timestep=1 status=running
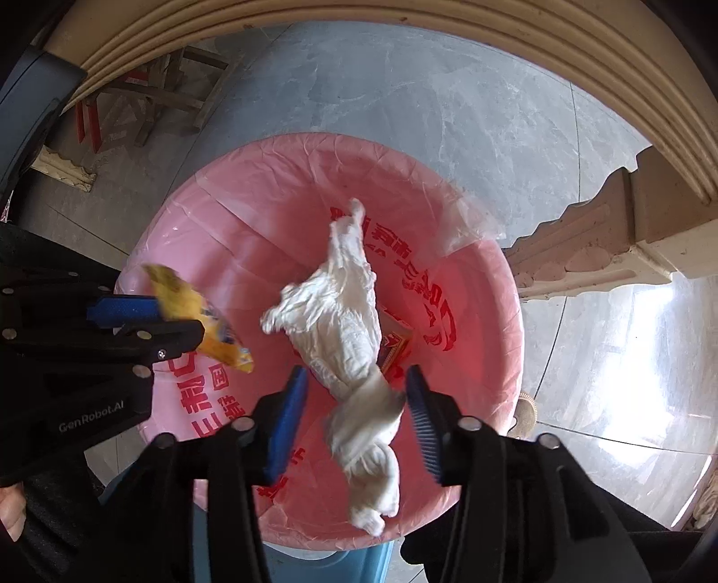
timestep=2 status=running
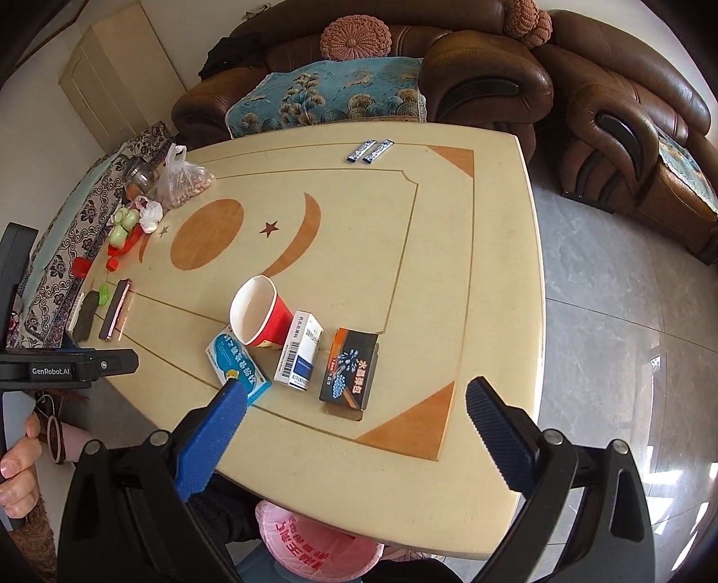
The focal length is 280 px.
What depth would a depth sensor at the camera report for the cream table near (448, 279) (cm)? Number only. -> 36.4
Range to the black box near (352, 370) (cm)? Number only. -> 30.8
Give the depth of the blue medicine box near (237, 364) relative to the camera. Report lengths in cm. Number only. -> 34.5
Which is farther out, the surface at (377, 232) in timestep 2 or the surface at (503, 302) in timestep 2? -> surface at (377, 232) in timestep 2
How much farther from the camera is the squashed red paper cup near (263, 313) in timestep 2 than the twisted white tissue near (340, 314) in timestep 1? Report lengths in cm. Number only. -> 17.8
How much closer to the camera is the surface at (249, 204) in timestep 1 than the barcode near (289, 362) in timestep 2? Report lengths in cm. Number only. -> 10.8
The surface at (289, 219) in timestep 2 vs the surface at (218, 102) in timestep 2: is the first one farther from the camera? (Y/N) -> N
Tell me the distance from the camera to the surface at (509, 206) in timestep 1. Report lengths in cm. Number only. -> 38.5
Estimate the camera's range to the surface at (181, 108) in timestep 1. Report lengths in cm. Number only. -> 44.0
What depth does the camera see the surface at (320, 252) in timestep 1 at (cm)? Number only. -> 29.3
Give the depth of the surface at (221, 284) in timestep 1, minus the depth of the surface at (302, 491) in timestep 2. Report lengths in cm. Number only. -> -3.9
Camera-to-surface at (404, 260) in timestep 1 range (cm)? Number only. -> 22.7
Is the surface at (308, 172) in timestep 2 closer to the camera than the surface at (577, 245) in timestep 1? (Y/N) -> N
